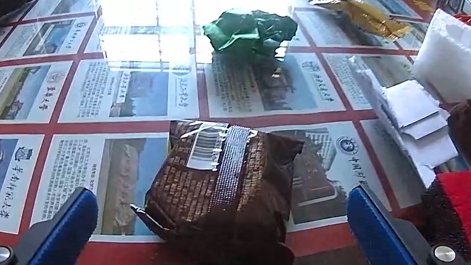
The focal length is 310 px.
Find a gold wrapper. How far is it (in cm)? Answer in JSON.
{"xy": [361, 13], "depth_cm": 28.3}
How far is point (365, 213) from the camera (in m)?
0.094
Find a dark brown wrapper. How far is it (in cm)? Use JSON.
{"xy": [219, 194], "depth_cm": 12.5}
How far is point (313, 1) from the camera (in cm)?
33.2
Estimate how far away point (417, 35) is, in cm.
31.2
